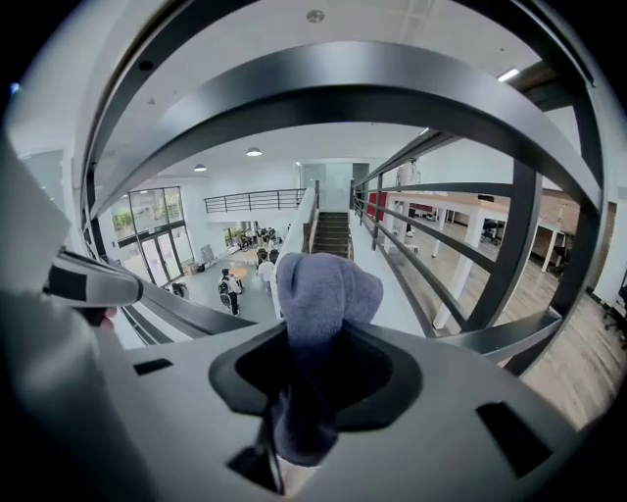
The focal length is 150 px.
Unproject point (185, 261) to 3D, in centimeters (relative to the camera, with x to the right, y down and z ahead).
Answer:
(-666.1, 78.8, 611.2)

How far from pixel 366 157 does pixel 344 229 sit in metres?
2.92

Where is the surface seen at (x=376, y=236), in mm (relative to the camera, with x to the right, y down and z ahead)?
(666, -100, 1553)

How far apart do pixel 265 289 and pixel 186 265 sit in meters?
4.78

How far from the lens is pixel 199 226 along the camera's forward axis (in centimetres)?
669.7

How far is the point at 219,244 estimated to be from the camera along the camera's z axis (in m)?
8.21

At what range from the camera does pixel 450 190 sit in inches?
15.33

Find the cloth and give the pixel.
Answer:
(320, 304)

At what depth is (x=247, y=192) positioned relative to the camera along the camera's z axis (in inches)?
255.20

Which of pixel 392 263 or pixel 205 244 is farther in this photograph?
pixel 205 244

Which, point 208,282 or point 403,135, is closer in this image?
point 403,135

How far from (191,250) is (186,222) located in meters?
1.51

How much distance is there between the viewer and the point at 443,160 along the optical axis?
4118 mm

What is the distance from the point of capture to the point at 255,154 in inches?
173.06

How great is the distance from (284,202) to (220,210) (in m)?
3.66

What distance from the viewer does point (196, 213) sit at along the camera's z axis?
6.44 metres

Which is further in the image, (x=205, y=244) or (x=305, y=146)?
(x=205, y=244)

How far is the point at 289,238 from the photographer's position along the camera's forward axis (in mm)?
3219
